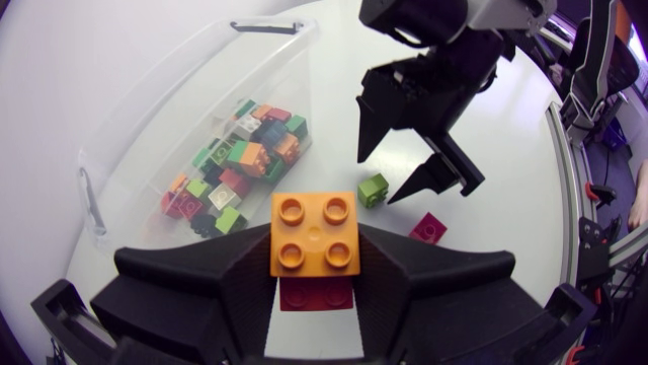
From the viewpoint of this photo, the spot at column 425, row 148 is 31 cm away.
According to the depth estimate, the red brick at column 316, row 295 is 9 cm from the camera.
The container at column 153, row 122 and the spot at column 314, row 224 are 28 cm apart.
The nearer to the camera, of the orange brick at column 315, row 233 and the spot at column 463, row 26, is the orange brick at column 315, row 233.
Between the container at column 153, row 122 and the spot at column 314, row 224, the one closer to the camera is the spot at column 314, row 224.
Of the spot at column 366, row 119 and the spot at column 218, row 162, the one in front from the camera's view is the spot at column 218, row 162.
